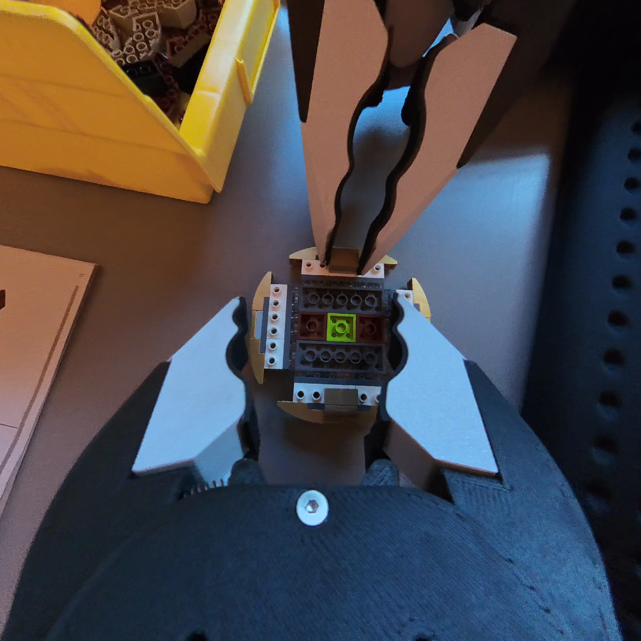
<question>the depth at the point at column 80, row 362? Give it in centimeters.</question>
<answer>approx. 15.3 cm</answer>
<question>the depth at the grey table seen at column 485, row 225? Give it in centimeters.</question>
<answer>approx. 17.5 cm</answer>
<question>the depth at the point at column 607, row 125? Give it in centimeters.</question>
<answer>approx. 16.9 cm</answer>
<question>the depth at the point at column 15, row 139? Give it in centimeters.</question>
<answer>approx. 13.9 cm</answer>
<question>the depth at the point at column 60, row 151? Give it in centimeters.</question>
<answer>approx. 14.2 cm</answer>
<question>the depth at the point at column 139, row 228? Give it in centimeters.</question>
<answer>approx. 17.0 cm</answer>
